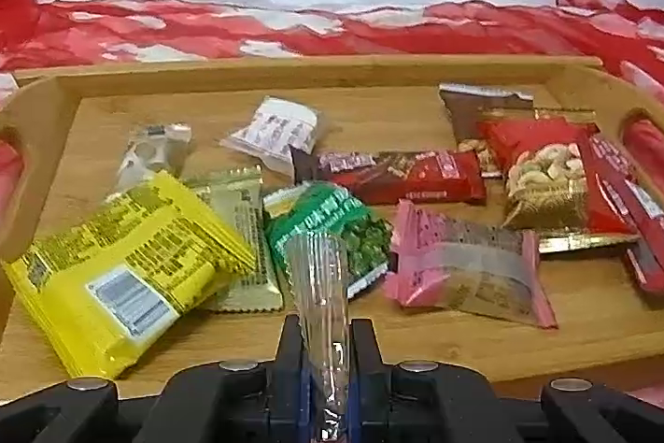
1. Which piece, left or right, would the yellow pack land in if the picture were sliced top to bottom at a point between the yellow pack and the thin snack packet at pixel (448, 261)?
left
2. To make the yellow pack's bounding box enclose the thin snack packet at pixel (448, 261) as well, do you extend it on the left or right side?
right
3. If the image were mirrored left to right before planning, on which side, left or right, would the wooden tray at pixel (69, 121) appear?
right
